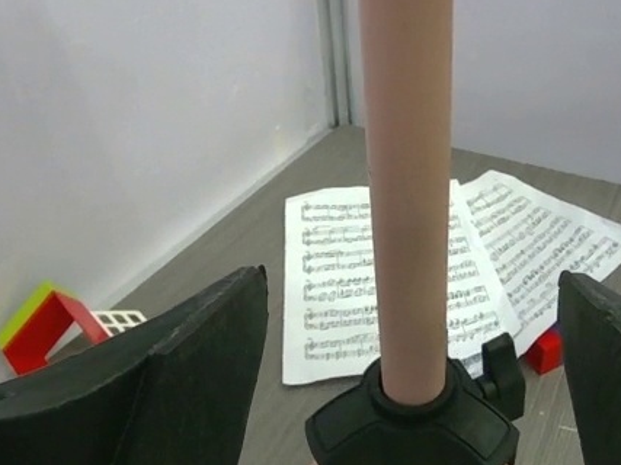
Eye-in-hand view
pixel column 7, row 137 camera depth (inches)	22
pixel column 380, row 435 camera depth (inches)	7
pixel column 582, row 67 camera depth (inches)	28
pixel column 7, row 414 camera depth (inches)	3
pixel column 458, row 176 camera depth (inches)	31
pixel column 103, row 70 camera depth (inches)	24
